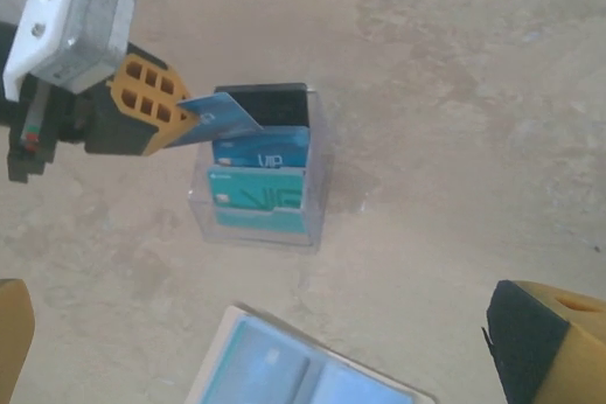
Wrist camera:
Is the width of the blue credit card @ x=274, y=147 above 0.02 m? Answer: Yes
